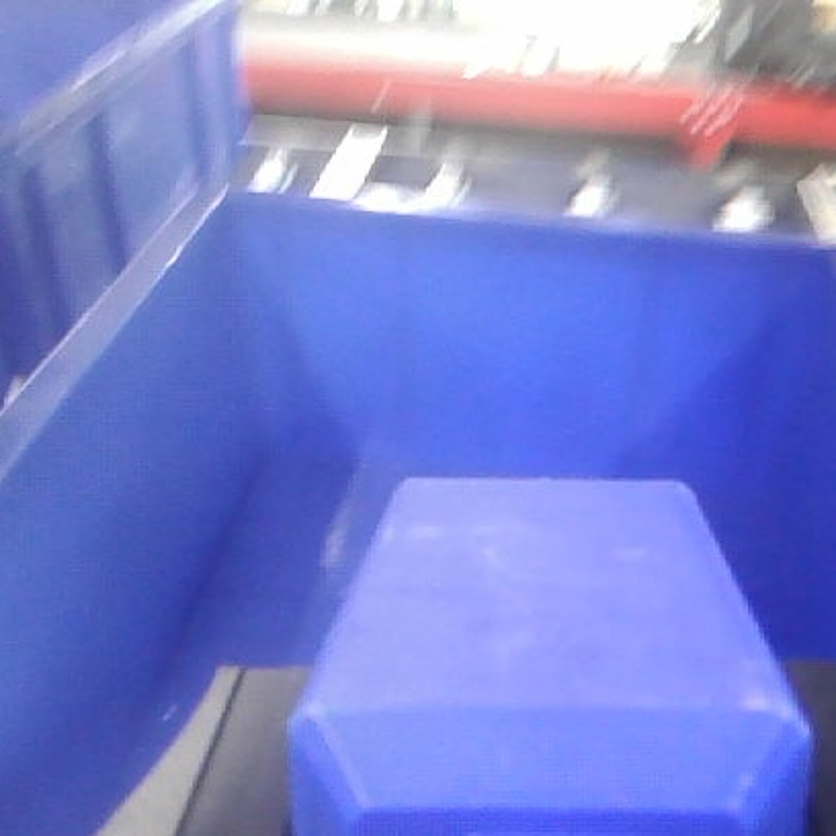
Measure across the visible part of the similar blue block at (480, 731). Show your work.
True size ≈ 3.9 cm
Opposite edges: (291, 731), (806, 731)
Size in pixels = 806 − 291 = 515 px
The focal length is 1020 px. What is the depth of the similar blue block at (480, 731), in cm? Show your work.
Distance = focal length × true size ÷ size in pixels = 1020 × 3.9 ÷ 515 = 7.7 cm
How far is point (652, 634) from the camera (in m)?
0.09
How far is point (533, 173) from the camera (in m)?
1.01
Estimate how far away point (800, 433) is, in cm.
56.1
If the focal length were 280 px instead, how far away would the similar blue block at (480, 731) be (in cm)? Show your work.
Distance = focal length × true size ÷ size in pixels = 280 × 3.9 ÷ 515 = 2.1 cm
